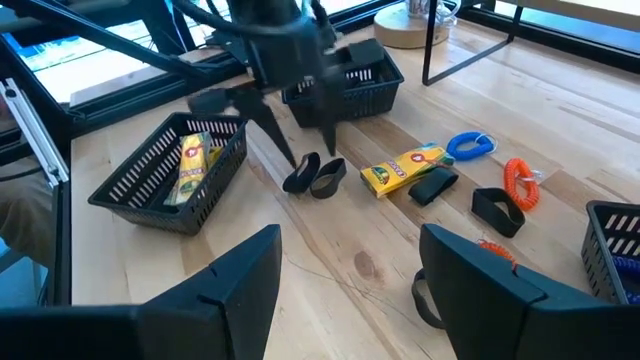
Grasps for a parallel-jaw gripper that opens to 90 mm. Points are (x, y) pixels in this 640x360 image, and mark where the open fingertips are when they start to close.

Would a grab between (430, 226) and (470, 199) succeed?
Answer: No

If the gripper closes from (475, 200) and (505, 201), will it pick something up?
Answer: No

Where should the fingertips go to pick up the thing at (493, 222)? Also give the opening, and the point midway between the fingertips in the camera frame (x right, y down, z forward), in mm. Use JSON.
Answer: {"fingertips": [[469, 192], [522, 240]], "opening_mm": 67, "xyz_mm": [160, 34, 310]}

